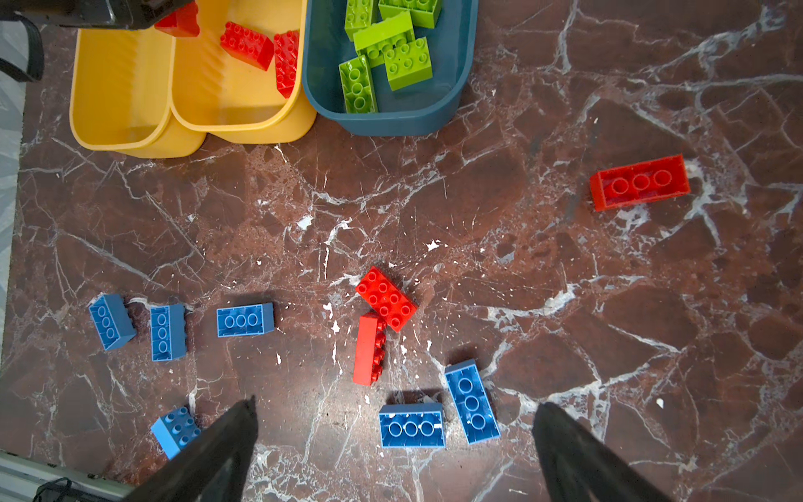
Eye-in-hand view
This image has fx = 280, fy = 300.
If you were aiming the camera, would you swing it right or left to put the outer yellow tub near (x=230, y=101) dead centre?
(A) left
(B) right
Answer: A
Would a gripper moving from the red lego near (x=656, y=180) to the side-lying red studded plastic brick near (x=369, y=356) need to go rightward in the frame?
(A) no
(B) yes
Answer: A
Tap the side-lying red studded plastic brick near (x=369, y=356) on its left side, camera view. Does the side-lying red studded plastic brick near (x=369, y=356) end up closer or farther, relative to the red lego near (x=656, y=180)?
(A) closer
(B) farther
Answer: A
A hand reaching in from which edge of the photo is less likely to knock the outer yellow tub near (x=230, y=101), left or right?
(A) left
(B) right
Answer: B
